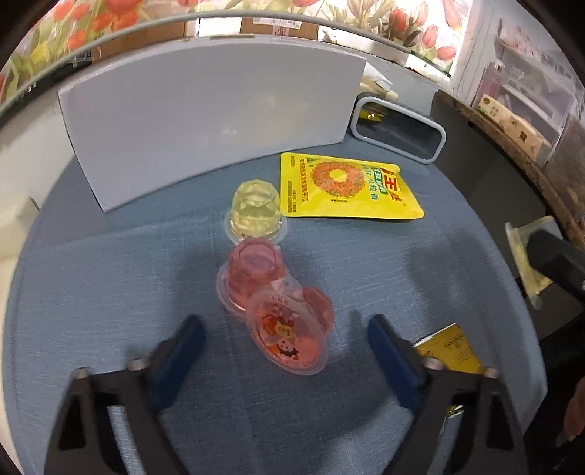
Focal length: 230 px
The additional distance from the camera to the large yellow snack bag at (343, 191), beyond the tipped pink jelly cup at (288, 335), is 9 centimetres.
In the comparison between the surface at (206, 298) and the surface at (313, 256), the closer to the camera is the surface at (206, 298).
The depth of the surface at (93, 216) exceeds that of the surface at (234, 433) by 7 centimetres.
The photo places the yellow cup at (256, 213) at a depth of 14 centimetres.
Comparing the surface at (320, 332) and the surface at (98, 197), the more distant object is the surface at (98, 197).
